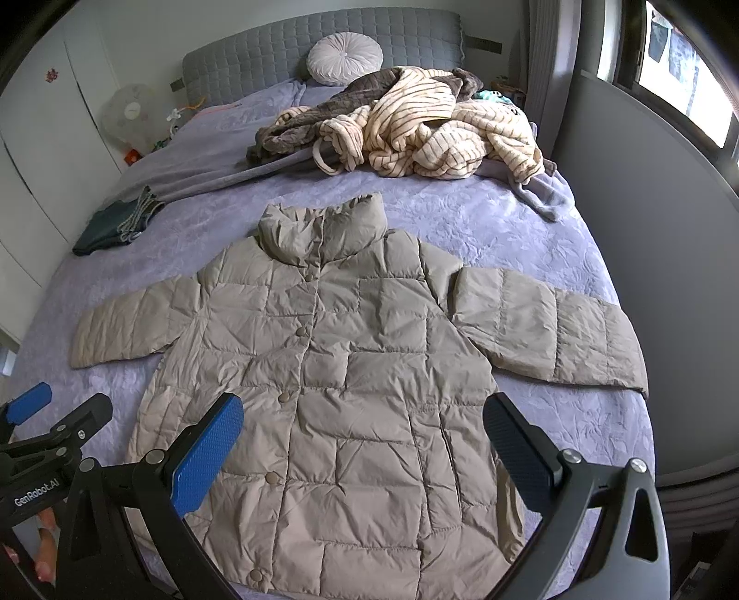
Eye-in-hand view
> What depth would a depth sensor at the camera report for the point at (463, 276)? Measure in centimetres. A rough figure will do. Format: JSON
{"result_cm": 39}
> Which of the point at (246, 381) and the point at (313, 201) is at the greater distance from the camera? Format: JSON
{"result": "point at (313, 201)"}
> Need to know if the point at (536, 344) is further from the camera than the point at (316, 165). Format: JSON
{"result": false}
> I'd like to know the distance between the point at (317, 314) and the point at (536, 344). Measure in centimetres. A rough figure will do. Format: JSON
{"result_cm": 31}
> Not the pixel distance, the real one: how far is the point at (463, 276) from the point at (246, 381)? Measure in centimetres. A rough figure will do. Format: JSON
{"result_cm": 33}
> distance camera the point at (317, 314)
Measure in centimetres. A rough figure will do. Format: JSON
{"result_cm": 40}
